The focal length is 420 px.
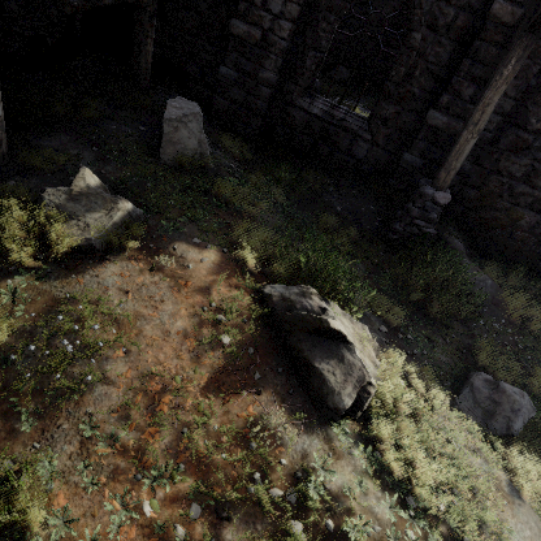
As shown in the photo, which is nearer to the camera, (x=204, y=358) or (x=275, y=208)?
(x=204, y=358)

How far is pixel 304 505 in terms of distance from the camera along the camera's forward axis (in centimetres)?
367

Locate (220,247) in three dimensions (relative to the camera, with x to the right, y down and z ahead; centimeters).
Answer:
(-75, -31, 591)

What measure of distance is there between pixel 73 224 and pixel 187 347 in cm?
226

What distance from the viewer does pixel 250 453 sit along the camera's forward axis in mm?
3743

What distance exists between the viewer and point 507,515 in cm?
462

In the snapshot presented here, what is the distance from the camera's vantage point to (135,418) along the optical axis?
375cm

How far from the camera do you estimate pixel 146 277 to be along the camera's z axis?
16.3 ft

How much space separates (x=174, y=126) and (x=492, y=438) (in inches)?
259

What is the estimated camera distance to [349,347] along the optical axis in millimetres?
4591

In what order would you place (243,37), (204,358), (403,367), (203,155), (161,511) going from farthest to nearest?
1. (243,37)
2. (203,155)
3. (403,367)
4. (204,358)
5. (161,511)

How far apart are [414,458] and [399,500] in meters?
0.52

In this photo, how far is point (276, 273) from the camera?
568 centimetres

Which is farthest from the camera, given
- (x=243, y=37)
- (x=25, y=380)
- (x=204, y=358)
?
(x=243, y=37)

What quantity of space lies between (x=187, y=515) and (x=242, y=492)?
0.52 m

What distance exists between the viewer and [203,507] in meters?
3.40

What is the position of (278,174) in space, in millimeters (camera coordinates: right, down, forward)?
(117, -2020, 9096)

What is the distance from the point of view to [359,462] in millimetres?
4170

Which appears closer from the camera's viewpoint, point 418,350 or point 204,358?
point 204,358

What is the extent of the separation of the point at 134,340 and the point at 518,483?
4.94 metres

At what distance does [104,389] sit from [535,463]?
17.4 feet

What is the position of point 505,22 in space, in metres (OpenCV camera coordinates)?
(4.18, -4.47, 8.38)

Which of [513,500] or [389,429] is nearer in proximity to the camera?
[389,429]
